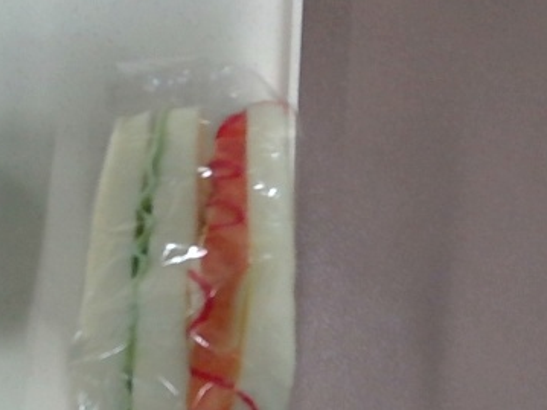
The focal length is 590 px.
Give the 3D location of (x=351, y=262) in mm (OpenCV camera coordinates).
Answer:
(27, 20, 210)

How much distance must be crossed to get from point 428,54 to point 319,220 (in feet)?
0.230

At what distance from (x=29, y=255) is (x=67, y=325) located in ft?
0.090

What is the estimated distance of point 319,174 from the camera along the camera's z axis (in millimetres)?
208

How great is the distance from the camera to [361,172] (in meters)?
0.210

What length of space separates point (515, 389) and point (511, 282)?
3.9cm

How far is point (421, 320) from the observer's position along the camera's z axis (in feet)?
0.700

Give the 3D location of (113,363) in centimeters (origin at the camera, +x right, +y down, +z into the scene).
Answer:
(-3.2, 3.2, 11.6)

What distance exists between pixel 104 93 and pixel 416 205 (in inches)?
4.53

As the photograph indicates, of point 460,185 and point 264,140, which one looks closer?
point 264,140

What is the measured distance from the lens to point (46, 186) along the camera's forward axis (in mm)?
193

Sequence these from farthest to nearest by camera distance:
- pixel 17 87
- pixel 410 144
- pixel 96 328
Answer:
pixel 410 144
pixel 17 87
pixel 96 328

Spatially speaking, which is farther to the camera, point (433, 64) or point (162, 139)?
point (433, 64)

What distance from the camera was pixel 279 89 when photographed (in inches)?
7.98

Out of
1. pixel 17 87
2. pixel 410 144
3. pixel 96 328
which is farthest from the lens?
pixel 410 144

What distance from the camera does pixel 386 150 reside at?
0.693 ft

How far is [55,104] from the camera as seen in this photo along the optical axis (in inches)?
7.61

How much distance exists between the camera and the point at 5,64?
0.626ft

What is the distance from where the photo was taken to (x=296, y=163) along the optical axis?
8.14 inches

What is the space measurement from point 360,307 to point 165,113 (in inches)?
4.23

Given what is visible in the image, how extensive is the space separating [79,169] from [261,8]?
3.26 inches

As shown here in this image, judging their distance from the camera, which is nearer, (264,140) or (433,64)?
(264,140)

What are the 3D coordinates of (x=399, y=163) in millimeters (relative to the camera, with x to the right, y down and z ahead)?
(44, -14, 212)
